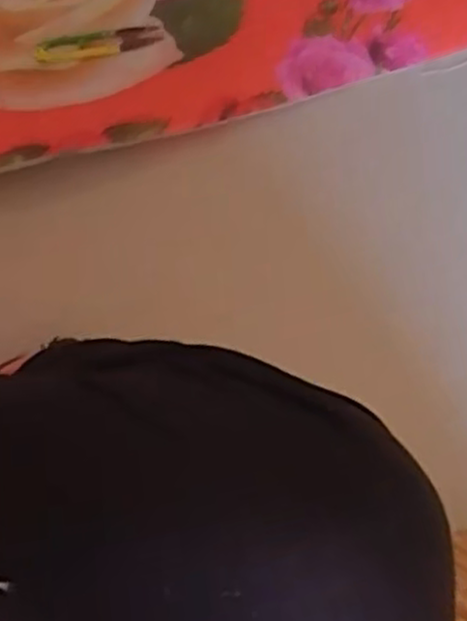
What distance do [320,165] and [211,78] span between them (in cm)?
13.7

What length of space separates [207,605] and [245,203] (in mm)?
545

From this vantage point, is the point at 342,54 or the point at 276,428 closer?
the point at 276,428

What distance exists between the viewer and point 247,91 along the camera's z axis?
0.73m

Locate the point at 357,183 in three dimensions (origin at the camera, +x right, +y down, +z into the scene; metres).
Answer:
(0.117, -0.121, 0.719)

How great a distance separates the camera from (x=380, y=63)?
0.76 m

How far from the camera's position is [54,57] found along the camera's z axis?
0.74m

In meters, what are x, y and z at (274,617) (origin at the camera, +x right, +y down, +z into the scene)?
(0.010, 0.080, 0.206)

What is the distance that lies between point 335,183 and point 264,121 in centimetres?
9.2

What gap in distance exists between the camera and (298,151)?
0.72 meters

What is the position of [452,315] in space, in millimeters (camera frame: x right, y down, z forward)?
(195, 3, 691)

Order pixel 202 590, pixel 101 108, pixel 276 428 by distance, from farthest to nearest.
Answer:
pixel 101 108 → pixel 276 428 → pixel 202 590

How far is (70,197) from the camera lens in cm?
72.4

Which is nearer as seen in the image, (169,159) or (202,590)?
(202,590)

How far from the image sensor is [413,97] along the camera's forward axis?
0.76 meters

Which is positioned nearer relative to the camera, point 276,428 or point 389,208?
point 276,428

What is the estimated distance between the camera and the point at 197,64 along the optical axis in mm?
738

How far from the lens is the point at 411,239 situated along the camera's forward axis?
0.71m

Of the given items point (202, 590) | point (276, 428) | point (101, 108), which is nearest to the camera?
point (202, 590)

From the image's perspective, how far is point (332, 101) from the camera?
74.3 centimetres

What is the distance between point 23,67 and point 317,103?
0.29 meters

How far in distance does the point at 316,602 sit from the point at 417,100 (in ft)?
2.10
